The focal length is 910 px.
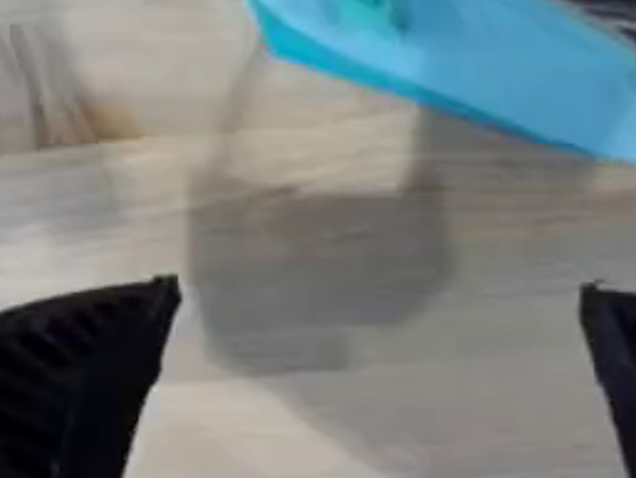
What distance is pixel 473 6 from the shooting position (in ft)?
0.73

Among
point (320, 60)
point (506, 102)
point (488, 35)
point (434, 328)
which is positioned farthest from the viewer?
point (434, 328)

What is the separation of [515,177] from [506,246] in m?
0.03

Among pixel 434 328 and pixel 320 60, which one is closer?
pixel 320 60

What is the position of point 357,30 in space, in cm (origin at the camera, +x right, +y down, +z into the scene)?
(1.2, -6.2, 26.8)

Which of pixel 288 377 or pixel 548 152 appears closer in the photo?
pixel 548 152

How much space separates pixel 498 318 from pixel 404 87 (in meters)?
0.09

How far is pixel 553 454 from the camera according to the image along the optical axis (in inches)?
12.89

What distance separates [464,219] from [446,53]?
76mm

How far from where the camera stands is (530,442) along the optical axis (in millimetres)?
327

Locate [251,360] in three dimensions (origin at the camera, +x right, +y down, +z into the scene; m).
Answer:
(-0.024, 0.045, 0.336)

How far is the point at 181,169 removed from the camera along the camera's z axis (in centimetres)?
32.7

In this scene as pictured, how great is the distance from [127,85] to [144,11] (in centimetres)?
2.7

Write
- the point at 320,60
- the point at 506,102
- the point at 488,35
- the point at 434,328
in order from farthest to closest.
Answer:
1. the point at 434,328
2. the point at 320,60
3. the point at 506,102
4. the point at 488,35

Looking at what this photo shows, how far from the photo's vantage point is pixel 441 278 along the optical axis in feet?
1.05

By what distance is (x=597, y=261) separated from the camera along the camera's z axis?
312mm

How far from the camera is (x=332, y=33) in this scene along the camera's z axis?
0.27m

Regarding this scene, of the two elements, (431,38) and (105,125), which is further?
(105,125)

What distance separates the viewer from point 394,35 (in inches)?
9.92

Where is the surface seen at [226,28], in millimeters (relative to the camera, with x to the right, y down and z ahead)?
(-32, -74, 316)

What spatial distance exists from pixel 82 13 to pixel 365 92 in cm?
10.4

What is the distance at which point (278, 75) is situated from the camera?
31.6cm

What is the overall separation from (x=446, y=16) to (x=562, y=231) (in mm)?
109
